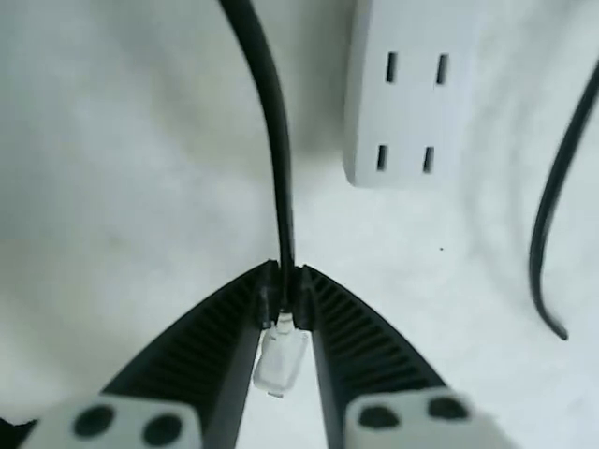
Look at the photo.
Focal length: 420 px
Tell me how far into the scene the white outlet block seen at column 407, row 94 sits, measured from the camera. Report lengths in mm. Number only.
106
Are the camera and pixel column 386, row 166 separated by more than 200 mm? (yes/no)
no
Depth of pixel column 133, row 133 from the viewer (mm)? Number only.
135
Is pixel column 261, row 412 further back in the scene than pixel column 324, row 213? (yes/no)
yes
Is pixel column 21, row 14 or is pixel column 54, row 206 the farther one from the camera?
pixel column 54, row 206
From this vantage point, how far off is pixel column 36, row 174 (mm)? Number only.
144
